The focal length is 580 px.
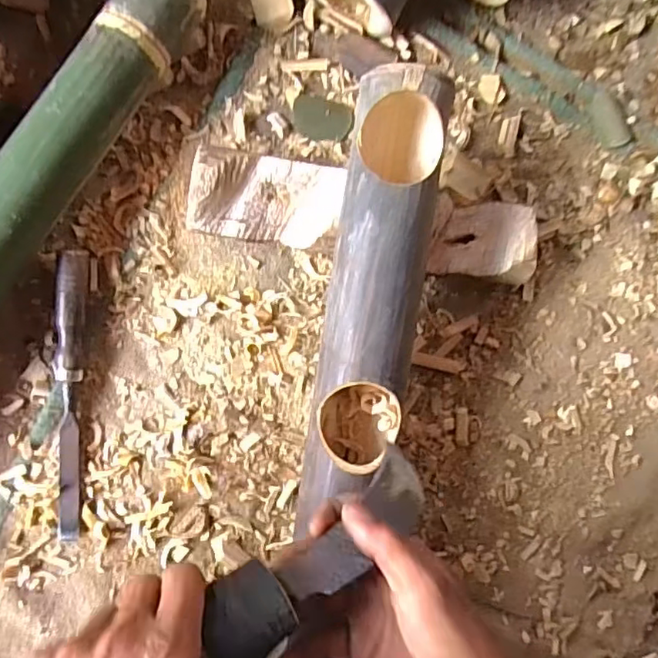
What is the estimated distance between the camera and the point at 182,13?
0.459m

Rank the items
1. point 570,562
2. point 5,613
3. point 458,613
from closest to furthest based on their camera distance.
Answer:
point 458,613 → point 5,613 → point 570,562

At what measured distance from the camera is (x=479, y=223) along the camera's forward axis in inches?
20.55

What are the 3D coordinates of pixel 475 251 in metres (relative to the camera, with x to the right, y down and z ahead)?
(0.132, -0.069, 0.516)

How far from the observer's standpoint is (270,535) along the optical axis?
1.700 ft

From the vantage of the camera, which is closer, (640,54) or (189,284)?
(189,284)

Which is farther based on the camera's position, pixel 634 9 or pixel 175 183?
pixel 634 9

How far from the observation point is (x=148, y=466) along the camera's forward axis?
0.502 m

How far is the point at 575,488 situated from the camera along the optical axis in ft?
1.835

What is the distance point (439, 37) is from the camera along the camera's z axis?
53.7cm

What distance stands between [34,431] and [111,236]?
0.177 metres

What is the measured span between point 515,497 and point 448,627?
0.863 ft

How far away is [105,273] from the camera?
498 mm

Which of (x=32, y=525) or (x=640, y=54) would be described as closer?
(x=32, y=525)

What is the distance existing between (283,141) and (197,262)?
5.28 inches

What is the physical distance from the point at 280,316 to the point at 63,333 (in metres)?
0.182

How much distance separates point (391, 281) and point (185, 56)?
278mm

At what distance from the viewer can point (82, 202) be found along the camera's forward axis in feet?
1.636

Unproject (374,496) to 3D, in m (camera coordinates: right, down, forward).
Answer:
(0.031, 0.113, 0.388)

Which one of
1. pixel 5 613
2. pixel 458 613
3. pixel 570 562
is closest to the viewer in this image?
pixel 458 613

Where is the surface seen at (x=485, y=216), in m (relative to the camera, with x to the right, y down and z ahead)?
(0.142, -0.102, 0.522)

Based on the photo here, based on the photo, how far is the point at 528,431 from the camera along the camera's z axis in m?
0.553

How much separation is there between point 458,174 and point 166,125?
0.270 m
